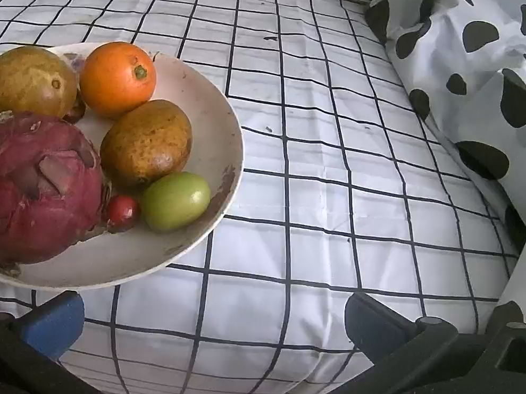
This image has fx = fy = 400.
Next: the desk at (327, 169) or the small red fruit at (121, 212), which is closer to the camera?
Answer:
small red fruit
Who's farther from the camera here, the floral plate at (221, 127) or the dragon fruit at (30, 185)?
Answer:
floral plate
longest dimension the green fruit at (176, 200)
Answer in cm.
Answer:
4.0
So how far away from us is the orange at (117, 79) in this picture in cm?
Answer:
23.6
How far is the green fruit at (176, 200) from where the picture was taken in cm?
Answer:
20.3
